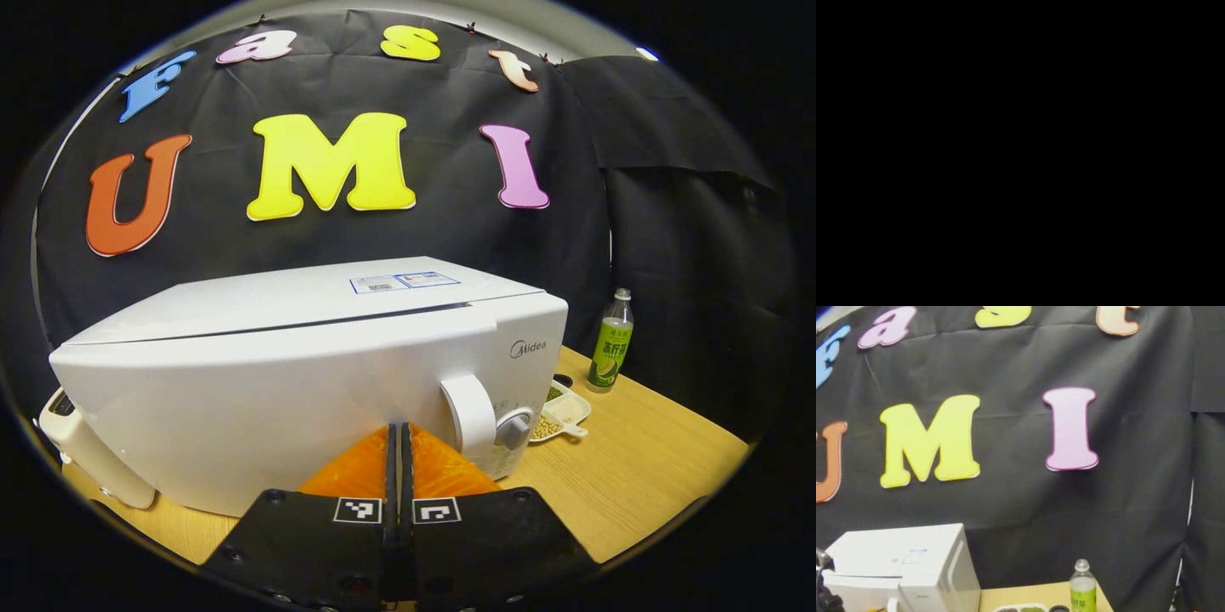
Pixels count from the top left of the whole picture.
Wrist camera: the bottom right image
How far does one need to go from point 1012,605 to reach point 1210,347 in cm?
111.0

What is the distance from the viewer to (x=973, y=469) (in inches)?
32.42

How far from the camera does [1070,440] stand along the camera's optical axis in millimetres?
798

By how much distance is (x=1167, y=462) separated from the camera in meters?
0.779

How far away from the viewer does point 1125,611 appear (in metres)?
0.839

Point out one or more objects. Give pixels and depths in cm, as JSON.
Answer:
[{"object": "bottle", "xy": [1081, 603], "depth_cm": 47.2}]

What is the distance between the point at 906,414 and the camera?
0.820 metres

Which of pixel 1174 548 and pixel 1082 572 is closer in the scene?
pixel 1082 572

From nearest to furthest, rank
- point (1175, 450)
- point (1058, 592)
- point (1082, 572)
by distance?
point (1082, 572) → point (1058, 592) → point (1175, 450)

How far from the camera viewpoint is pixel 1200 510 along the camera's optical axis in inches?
27.86

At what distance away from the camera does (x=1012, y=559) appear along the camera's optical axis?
32.66 inches

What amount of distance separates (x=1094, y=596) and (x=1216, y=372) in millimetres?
830

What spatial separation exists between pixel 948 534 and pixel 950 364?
1.947 ft

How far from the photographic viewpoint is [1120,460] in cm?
80.4

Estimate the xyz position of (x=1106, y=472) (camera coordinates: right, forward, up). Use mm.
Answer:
(274, 808, -48)

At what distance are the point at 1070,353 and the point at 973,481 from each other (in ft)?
1.791

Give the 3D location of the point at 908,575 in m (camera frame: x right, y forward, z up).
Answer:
(-0.237, 0.427, -0.223)

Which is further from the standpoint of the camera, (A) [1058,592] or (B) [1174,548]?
(B) [1174,548]
